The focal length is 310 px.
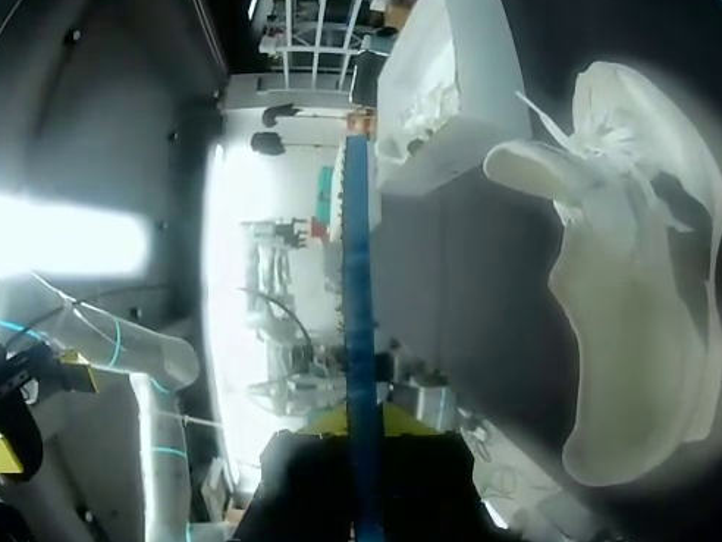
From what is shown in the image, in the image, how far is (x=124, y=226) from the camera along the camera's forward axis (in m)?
2.767

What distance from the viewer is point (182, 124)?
379.9cm

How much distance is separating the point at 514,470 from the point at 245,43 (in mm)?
5789

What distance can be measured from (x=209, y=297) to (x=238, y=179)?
176.2 cm

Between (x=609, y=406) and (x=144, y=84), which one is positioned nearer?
(x=609, y=406)

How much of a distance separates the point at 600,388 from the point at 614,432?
2.9cm

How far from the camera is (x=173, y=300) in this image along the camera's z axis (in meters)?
4.054

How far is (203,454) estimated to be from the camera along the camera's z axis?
154.59 inches

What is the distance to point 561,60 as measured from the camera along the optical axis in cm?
22.2

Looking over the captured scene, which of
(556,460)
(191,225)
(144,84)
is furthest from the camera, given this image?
(191,225)

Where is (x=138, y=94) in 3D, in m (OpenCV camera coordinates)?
(-2.582, -2.078, 2.463)

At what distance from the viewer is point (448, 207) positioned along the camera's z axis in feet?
1.723

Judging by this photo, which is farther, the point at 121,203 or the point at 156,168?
the point at 156,168

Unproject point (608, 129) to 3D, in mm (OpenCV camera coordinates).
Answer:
(150, -90, 130)

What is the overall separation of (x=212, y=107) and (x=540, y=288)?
17.352ft

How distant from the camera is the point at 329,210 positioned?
5.680ft

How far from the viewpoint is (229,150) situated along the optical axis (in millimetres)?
4166

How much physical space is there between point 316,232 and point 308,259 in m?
0.366

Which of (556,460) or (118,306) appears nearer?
(556,460)

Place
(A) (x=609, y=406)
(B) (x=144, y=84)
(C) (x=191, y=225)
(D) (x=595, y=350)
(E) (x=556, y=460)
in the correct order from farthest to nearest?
(C) (x=191, y=225) > (B) (x=144, y=84) > (E) (x=556, y=460) > (D) (x=595, y=350) > (A) (x=609, y=406)

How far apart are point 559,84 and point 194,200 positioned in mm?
4763

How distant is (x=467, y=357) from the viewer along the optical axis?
45.0 cm

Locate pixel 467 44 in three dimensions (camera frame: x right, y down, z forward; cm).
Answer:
(12.0, -26.6, 27.5)
